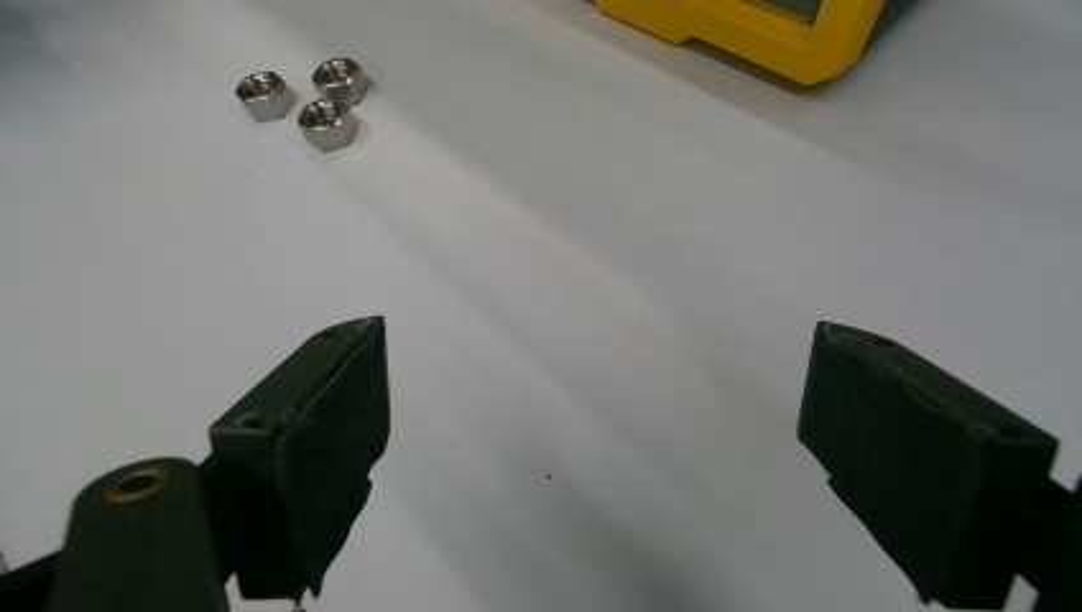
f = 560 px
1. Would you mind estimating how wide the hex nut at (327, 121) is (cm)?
2.2 cm
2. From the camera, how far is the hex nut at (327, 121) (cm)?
25.4 cm
